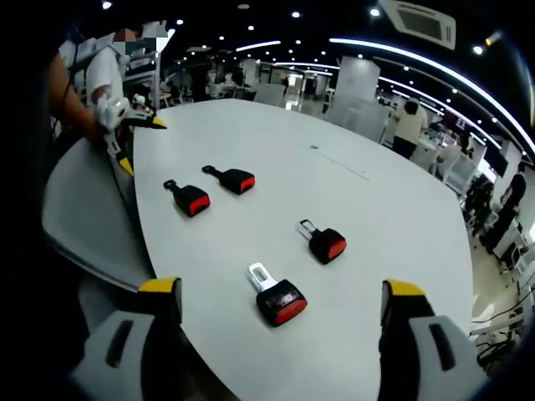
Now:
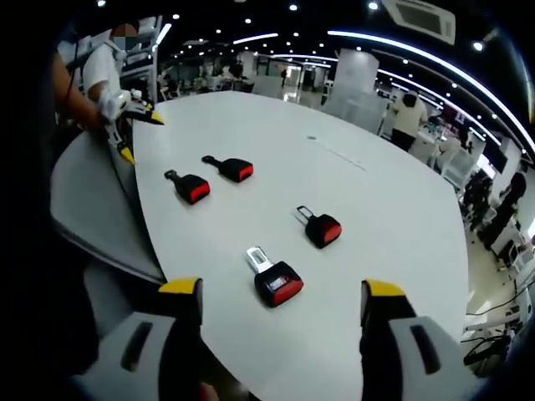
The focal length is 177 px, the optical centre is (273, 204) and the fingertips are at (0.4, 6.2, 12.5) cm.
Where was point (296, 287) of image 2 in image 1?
[299, 307]
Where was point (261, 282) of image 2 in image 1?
[263, 301]
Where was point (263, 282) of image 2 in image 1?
[266, 301]
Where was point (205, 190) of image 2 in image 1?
[204, 202]
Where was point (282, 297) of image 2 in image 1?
[285, 317]
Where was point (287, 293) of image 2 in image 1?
[290, 313]
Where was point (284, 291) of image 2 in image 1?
[287, 310]
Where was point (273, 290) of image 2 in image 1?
[275, 309]
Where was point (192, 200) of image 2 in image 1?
[191, 213]
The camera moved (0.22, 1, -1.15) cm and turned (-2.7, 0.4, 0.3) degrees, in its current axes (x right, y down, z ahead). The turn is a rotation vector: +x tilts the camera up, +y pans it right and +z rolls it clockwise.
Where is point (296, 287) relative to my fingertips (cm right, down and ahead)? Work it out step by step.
Match in image 1: (299, 307)
Lens distortion: too large to triangulate
Depth ≈ 20.4 cm
Right of the camera ≈ 2.9 cm
Down from the camera ≈ 10.5 cm
From the fingertips = (right, down, depth) - fingertips = (2.9, 10.5, 20.4) - (0.4, 6.2, 12.5) = (2.5, 4.3, 7.9) cm
Between the fingers? no
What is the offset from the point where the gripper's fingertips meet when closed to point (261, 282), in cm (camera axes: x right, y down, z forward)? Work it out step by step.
Match in image 1: (263, 301)
Lens distortion: too large to triangulate
Depth ≈ 20.1 cm
Right of the camera ≈ -1.5 cm
Down from the camera ≈ 9.6 cm
From the fingertips = (right, down, depth) - fingertips = (-1.5, 9.6, 20.1) - (0.4, 6.2, 12.5) = (-1.9, 3.4, 7.6) cm
Between the fingers? no
